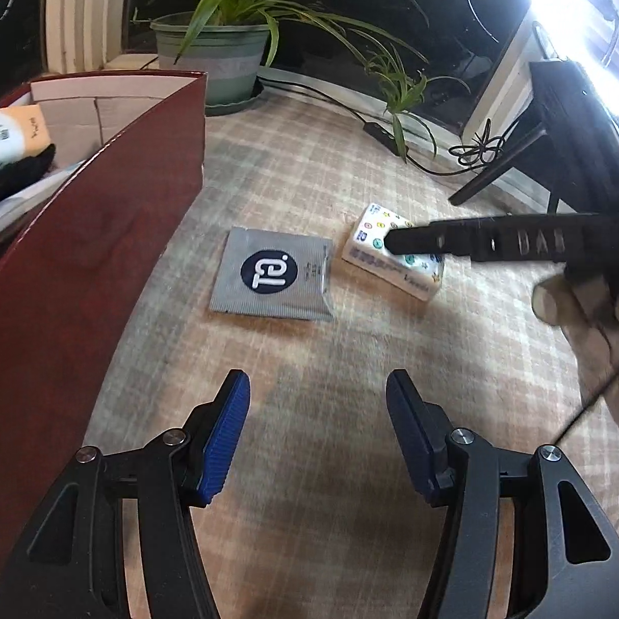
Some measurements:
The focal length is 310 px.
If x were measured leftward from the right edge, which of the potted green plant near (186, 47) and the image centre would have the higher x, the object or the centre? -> The object
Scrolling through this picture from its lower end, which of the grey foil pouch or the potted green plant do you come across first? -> The grey foil pouch
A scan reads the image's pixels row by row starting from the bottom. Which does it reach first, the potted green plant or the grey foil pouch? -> The grey foil pouch
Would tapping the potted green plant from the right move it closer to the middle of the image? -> No
